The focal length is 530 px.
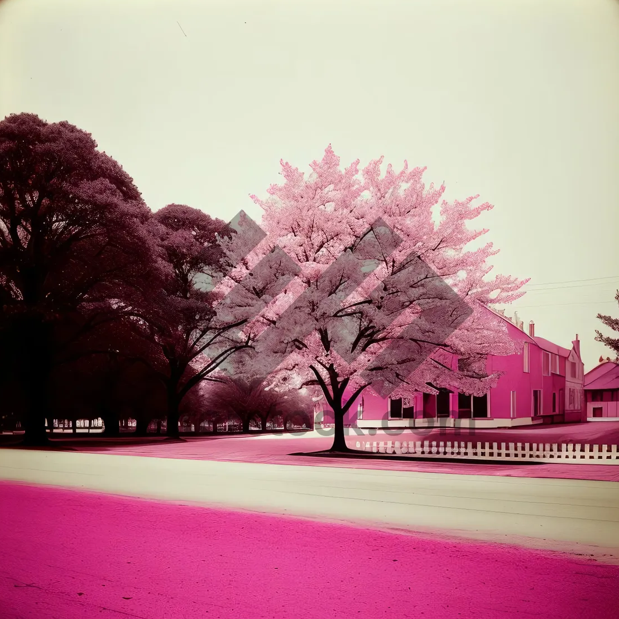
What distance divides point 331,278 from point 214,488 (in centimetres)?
525

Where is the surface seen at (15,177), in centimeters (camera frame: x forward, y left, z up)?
(1026, 565, 254)

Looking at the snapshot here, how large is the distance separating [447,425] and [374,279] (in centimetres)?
774

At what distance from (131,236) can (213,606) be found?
8.73 m

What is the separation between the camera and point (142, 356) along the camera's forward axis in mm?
11587

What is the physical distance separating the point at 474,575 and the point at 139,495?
4.61 meters

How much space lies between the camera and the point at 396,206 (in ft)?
36.0

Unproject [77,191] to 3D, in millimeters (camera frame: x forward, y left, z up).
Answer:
(10785, 4690, 2385)

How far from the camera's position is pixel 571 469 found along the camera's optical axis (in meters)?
9.49

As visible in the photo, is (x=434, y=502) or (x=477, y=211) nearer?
(x=434, y=502)

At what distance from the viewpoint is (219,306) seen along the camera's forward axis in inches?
437

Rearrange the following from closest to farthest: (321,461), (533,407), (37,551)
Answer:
(37,551), (321,461), (533,407)

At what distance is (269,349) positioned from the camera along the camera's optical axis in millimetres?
11425

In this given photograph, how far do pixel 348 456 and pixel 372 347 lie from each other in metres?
2.60

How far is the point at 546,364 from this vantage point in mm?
14797

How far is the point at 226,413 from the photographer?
14154 millimetres

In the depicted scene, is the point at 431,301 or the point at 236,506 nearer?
the point at 236,506

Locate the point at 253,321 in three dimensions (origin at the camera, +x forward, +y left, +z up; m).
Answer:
(11.17, 1.17, -0.26)

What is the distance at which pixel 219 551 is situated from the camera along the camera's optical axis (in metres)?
4.72

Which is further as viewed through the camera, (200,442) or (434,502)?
(200,442)

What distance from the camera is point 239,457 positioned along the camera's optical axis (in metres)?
11.1

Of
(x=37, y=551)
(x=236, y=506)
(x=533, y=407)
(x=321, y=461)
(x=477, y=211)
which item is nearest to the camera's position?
(x=37, y=551)

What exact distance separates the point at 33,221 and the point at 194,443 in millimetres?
5795
